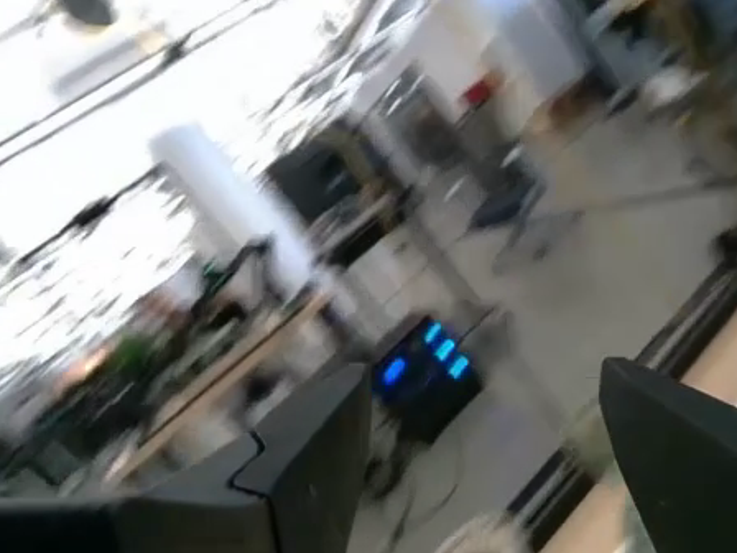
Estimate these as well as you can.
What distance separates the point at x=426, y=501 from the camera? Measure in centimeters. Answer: 215.0 cm.
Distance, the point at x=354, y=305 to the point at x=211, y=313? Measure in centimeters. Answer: About 78.1 cm.
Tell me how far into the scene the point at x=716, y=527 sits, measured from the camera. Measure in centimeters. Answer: The depth is 6.4 cm.
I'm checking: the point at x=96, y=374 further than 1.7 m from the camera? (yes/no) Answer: yes
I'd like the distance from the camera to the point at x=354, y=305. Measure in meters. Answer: About 2.984 m from the camera.
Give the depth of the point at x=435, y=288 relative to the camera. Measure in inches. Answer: It's 127.6 in away.
